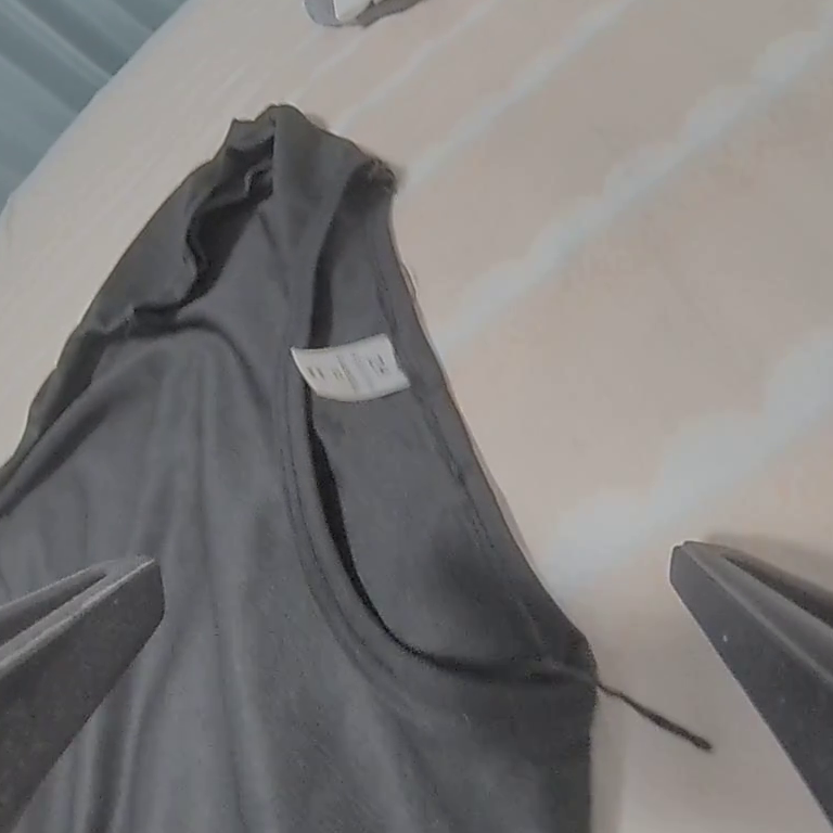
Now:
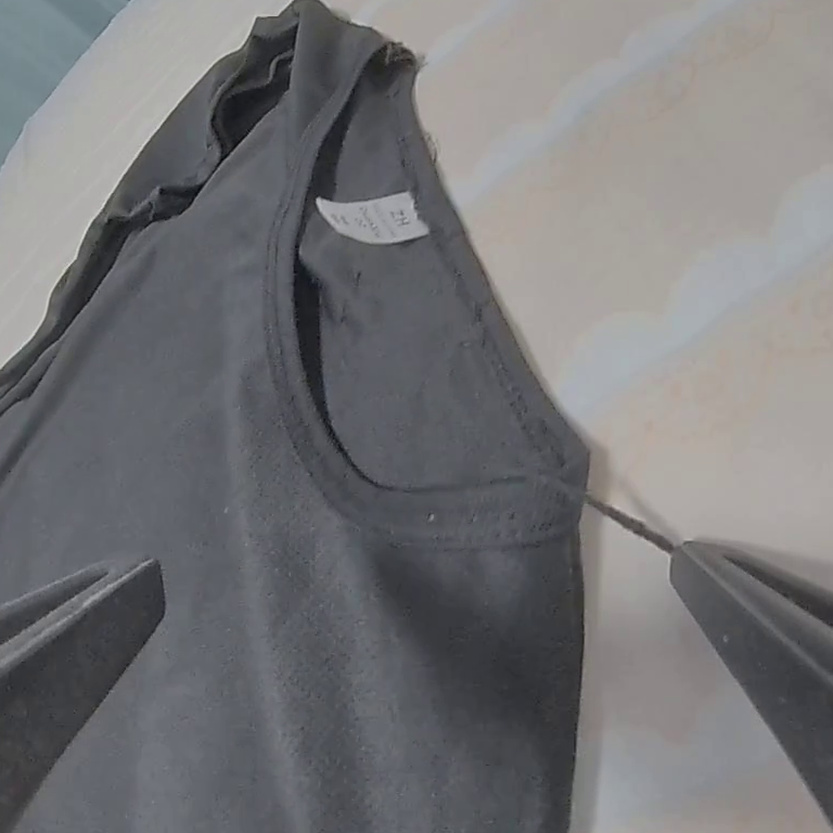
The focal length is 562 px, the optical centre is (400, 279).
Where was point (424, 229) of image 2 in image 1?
[404, 379]
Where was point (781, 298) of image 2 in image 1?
[771, 479]
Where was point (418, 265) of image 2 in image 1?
[398, 419]
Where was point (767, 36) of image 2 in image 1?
[754, 173]
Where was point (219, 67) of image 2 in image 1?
[194, 178]
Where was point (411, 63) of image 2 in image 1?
[390, 183]
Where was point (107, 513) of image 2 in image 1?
hidden
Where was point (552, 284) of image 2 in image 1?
[537, 452]
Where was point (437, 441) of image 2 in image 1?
[424, 614]
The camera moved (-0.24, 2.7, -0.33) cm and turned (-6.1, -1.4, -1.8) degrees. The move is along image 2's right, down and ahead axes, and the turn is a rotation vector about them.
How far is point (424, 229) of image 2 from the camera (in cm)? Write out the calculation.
Same point in image 1: (404, 379)
Lens distortion: small
Corrected for the turn = (404, 379) rotated by (6.1, 1.4, 1.8) degrees = (415, 319)
Disparity in y = 319 - 229 = 90 px
Pixels from centre = 319 - 279 = 40 px
Depth = (focal length * move down - pixels from centre * move ahead) / disparity = (562 * 2.7 - 40 * (-0.33)) / 90 = (1517.4 - (-13.2)) / 90 = 1530.6 / 90 = 17.0 cm
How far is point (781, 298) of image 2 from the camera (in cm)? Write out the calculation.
Same point in image 1: (771, 479)
Lens distortion: too large to triangulate
Depth: about 9.9 cm
